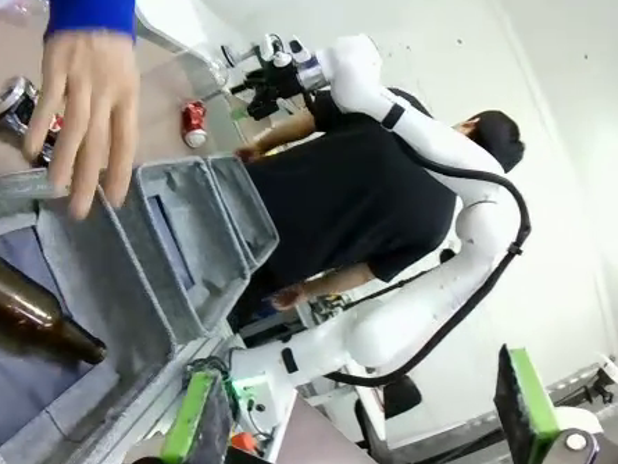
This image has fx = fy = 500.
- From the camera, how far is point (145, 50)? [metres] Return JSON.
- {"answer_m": 1.044}
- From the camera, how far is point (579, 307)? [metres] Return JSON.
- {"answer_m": 3.429}
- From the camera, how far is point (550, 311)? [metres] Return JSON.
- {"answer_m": 3.474}
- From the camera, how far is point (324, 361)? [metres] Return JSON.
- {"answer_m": 1.089}
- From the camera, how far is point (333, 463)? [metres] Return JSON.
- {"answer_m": 1.234}
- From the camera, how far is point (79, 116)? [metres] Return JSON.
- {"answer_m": 0.339}
